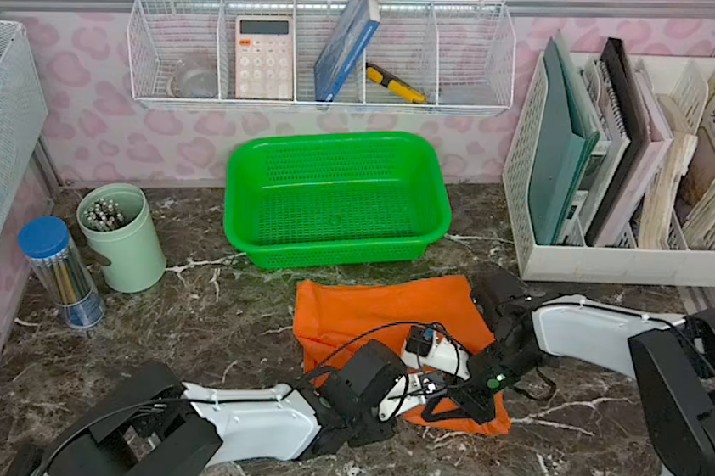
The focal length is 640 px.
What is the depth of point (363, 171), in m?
1.217
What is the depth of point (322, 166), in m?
1.215
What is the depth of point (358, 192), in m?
1.217
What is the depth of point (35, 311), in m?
1.054
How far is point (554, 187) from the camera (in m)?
0.936
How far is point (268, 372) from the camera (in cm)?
98.1
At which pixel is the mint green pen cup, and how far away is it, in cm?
(117, 215), 95.4 cm
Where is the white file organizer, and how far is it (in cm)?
(584, 165), 88.3 cm
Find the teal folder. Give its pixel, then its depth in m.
(565, 149), 0.882 m
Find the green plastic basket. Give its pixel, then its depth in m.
(304, 199), 1.208 m
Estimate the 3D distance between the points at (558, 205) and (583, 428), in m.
0.326
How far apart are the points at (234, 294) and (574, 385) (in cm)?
55.6
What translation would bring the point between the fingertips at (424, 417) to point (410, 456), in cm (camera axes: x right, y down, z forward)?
-2.1, 5.1, -1.4
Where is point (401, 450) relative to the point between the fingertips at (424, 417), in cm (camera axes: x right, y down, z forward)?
-3.4, 4.6, -0.9
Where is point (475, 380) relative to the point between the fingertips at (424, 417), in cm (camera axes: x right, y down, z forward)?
5.5, -6.9, -7.3
